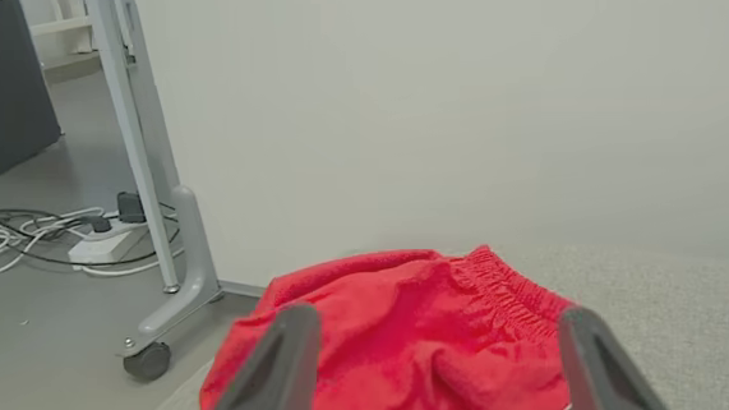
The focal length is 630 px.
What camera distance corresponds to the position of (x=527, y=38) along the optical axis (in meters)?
0.668

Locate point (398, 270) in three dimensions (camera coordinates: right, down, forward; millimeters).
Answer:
(18, 34, 323)

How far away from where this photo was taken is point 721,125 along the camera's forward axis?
59.5 cm

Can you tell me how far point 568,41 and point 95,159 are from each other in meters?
1.552

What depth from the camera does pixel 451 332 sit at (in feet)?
0.967

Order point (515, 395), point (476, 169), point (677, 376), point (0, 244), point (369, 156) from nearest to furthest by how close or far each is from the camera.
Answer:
point (515, 395) → point (677, 376) → point (476, 169) → point (369, 156) → point (0, 244)

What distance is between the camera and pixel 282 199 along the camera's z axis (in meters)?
0.958

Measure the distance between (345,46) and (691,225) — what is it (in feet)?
1.495

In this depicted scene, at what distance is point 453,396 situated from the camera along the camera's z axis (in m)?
0.263

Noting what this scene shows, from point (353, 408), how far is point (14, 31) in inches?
75.95

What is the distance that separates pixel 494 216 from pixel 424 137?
131 millimetres

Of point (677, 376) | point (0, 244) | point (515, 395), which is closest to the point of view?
point (515, 395)

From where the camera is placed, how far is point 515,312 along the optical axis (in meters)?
0.302

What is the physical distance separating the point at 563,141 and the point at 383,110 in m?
0.231

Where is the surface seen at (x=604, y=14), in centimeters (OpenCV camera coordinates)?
(23.8, -19.0, 61.5)

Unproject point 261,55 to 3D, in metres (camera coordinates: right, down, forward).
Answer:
(-0.129, -0.190, 0.858)

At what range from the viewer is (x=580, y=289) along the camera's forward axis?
1.292 ft

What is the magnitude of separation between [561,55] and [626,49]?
2.67 inches

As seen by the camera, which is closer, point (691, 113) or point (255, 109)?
point (691, 113)

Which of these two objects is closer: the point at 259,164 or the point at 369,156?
the point at 369,156

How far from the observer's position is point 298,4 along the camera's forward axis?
797 millimetres

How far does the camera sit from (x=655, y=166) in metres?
0.646

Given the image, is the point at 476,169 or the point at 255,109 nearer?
the point at 476,169
